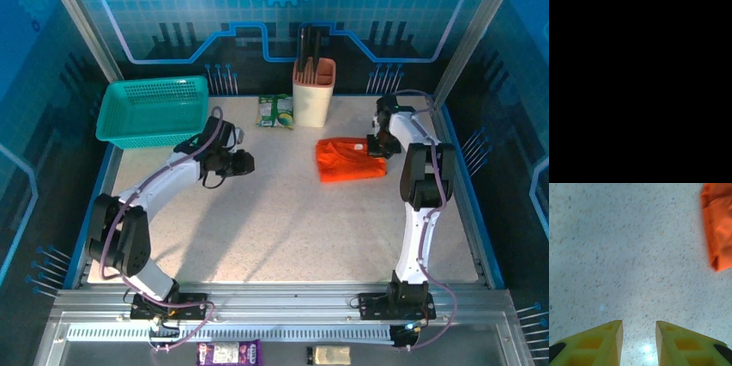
For the fingertips to meet the t-shirt at pixel x=730, y=225, what sideways, vertical and forward/back shift is required?
=> Right: 16.9 cm, up: 2.9 cm, forward: 22.1 cm.
